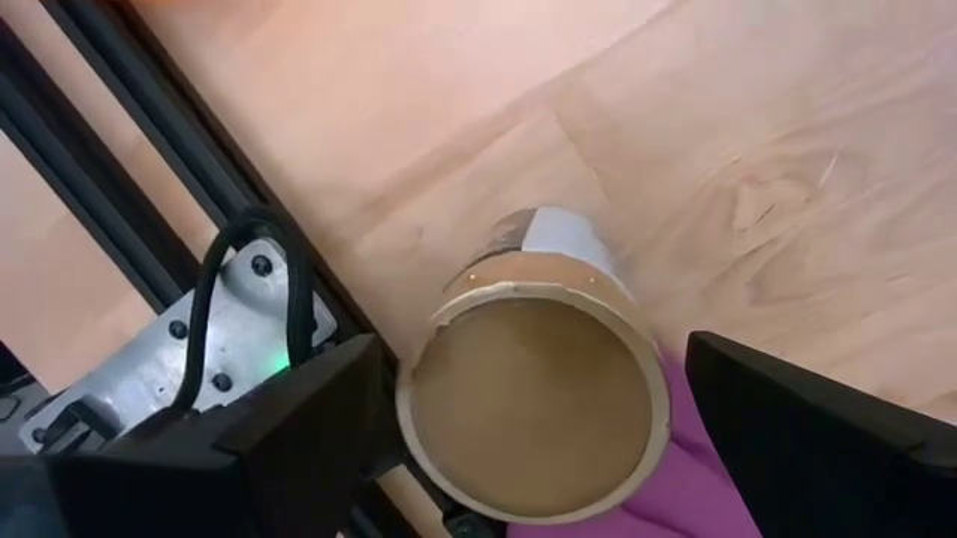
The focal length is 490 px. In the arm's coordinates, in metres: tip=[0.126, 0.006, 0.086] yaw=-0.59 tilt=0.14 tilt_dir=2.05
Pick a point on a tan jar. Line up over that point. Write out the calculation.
Tan jar: pixel (531, 381)
Spot straight below the gripper: (526, 358)
Offset right in the image ≈ 0.001 m
Offset up in the image ≈ -0.003 m
Image right, in the arm's axes = (cos(yaw), sin(yaw)) = (cos(-0.59), sin(-0.59)) = (0.831, -0.556)
Image up, in the arm's axes = (-sin(yaw), cos(yaw)) = (0.556, 0.831)
Move = offset right × image right + offset up × image up = 0.001 × (0.831, -0.556) + (-0.003) × (0.556, 0.831) = (-0.001, -0.003) m
New position = tip + move = (0.126, 0.006) + (-0.001, -0.003) = (0.125, 0.003) m
Length of the move = √((-0.001)² + (-0.003)²) = 0.003 m
Lined up already (within 0.02 m)? 0.003 < 0.02, so yes
